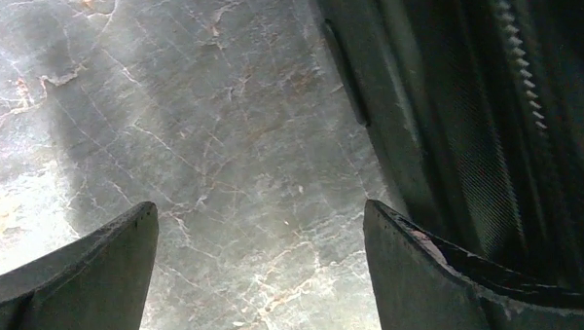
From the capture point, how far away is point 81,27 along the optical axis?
14.4 cm

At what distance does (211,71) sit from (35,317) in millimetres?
111

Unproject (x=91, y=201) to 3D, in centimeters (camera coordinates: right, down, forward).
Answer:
(-7.8, 1.4, 15.8)

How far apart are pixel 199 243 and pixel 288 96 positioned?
7.1 centimetres

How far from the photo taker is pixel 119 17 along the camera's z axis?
0.482ft

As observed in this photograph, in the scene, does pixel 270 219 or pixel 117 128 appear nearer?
pixel 117 128

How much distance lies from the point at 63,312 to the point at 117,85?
0.096m

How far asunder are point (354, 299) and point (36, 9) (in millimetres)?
178

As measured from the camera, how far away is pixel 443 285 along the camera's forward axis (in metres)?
0.084

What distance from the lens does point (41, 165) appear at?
0.151 metres

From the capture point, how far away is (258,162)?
0.569ft

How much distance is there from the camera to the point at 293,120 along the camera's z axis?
17.3 centimetres

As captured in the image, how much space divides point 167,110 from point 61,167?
0.149 ft

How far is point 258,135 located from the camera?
0.560 feet

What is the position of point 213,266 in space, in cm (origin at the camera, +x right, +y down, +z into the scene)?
(-3.4, 4.3, 17.9)

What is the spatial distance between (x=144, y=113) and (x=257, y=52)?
50 millimetres

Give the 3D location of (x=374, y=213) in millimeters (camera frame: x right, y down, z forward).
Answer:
(26, 15, 137)

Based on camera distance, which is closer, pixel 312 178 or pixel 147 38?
pixel 147 38

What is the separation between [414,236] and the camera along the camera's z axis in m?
0.110

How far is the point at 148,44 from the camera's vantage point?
0.152 meters
